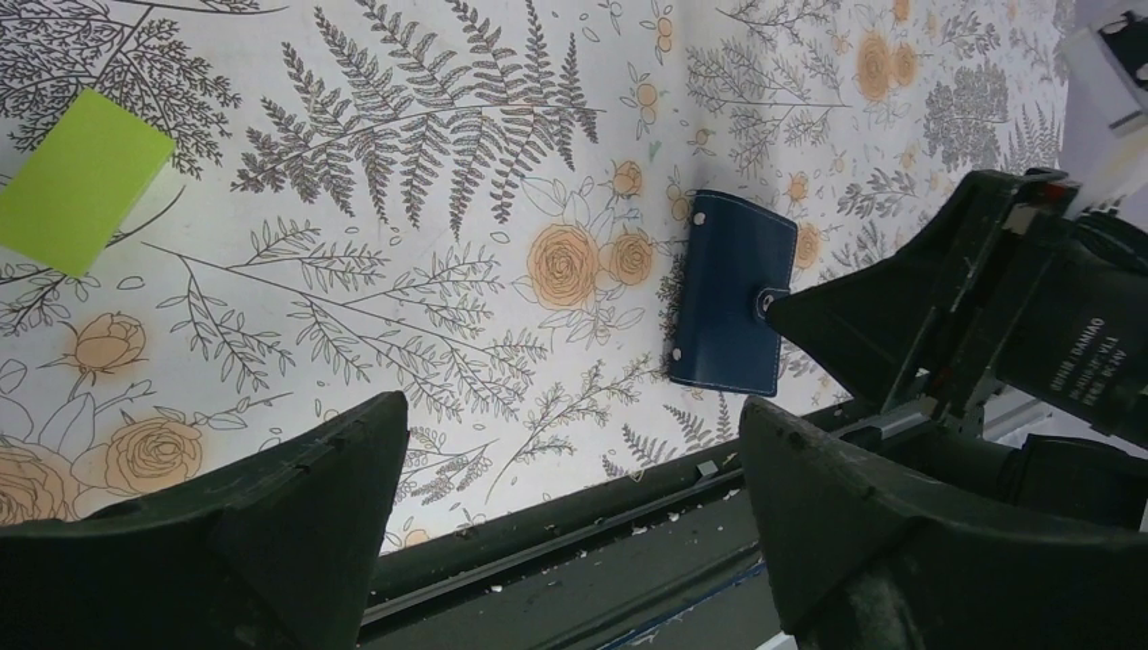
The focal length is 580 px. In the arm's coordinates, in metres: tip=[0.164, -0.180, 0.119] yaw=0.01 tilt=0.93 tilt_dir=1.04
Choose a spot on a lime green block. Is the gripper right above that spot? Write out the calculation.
Lime green block: pixel (69, 197)
Where the gripper would land: (417, 351)
Error right in the picture ≈ -0.104 m
Error up in the picture ≈ 0.054 m
Picture right, in the arm's axes = (cos(yaw), sin(yaw)) = (cos(0.01), sin(0.01)) = (1.000, 0.010)
Picture up, in the arm's axes = (-sin(yaw), cos(yaw)) = (-0.010, 1.000)
Move = error right × picture right + error up × picture up = -0.104 × (1.000, 0.010) + 0.054 × (-0.010, 1.000) = (-0.105, 0.053) m
Goal = tip + move = (0.164, -0.180) + (-0.105, 0.053) = (0.059, -0.127) m
Distance to move = √((-0.105)² + 0.053²) = 0.118 m
Lined up (within 0.02 m)? 0.118 ≥ 0.02, so no
